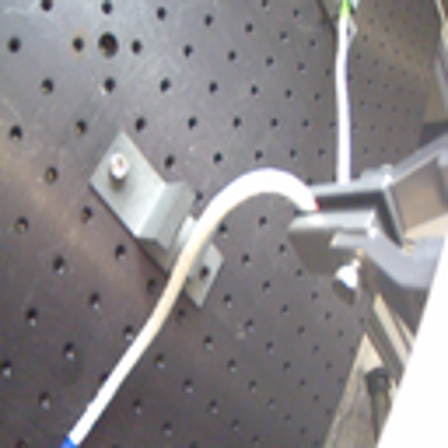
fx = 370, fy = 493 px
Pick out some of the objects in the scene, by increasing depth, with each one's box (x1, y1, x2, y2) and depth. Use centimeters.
- silver bolt: [108, 154, 130, 182]; 19.0 cm
- metal bracket: [91, 133, 224, 308]; 19.6 cm

